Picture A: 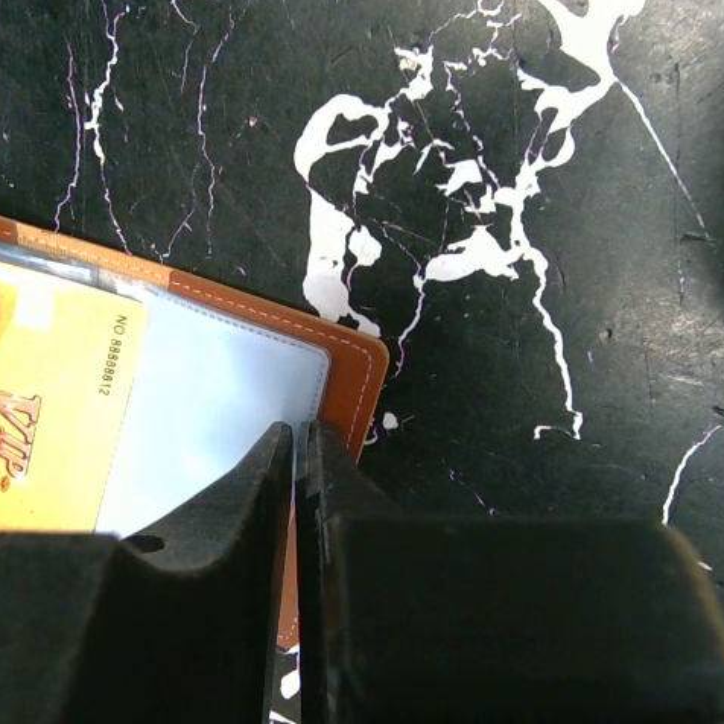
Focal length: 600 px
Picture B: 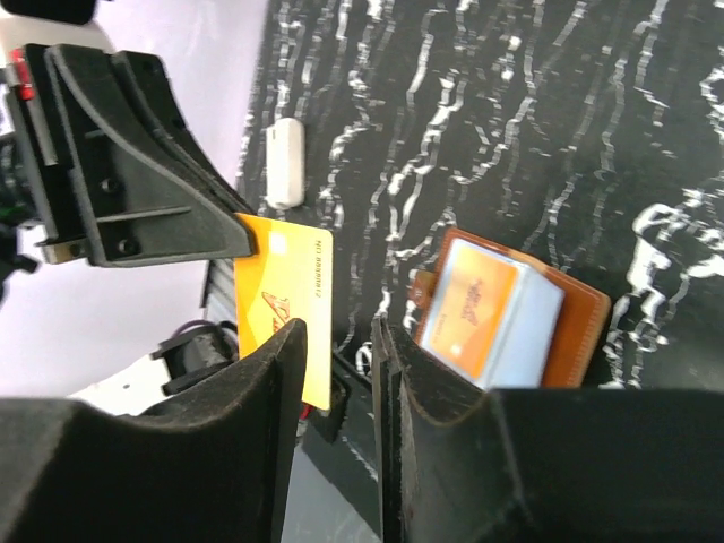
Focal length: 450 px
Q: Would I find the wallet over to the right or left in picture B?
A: right
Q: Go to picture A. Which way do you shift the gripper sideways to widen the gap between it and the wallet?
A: right
